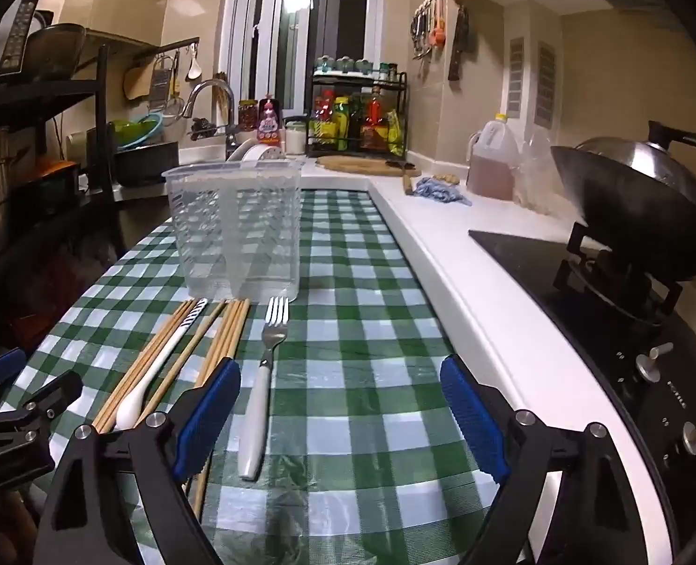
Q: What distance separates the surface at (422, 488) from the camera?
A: Close to 15.0 centimeters.
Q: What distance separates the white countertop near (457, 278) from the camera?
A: Close to 28.4 centimeters.
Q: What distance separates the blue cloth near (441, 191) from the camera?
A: Close to 57.6 centimeters.
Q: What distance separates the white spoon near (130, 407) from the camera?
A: Close to 16.2 centimeters.
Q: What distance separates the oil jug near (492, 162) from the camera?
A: Close to 65.4 centimeters.
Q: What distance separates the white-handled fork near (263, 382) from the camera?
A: Close to 21.6 centimeters.
